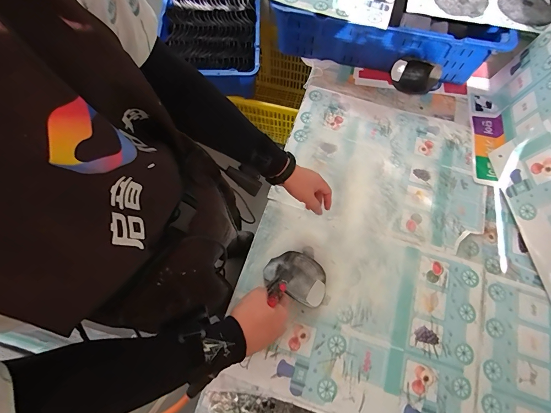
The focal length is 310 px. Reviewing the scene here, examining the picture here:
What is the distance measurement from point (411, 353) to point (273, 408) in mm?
304

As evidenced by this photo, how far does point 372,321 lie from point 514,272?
37.1 cm

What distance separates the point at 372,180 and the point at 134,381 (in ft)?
2.141

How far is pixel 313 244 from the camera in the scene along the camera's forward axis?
0.737 m

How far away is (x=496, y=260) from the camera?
728 millimetres

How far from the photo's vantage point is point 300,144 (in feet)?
2.764

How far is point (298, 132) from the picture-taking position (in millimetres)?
855

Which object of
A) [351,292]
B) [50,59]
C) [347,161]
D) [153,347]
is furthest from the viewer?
[347,161]

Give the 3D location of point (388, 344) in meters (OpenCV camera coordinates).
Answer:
(0.242, 0.293, 0.657)

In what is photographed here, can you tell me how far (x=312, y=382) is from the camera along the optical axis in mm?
634

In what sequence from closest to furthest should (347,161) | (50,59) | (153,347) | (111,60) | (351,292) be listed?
(50,59) → (111,60) → (153,347) → (351,292) → (347,161)

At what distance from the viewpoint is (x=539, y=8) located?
0.811m

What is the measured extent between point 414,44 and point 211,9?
99.9 centimetres

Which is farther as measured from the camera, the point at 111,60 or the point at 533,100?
the point at 533,100

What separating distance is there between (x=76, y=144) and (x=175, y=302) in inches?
12.57

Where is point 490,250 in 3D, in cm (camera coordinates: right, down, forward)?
(53.1, 10.7, 73.8)

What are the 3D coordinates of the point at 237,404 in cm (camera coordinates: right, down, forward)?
(-7.4, 39.1, 62.9)

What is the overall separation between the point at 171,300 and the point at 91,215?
24.4cm

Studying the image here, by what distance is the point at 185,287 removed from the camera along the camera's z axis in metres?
0.490

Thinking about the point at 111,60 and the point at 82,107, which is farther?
the point at 111,60

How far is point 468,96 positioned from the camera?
91.9 centimetres

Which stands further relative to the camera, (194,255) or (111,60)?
(194,255)

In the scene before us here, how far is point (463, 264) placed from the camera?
2.344ft
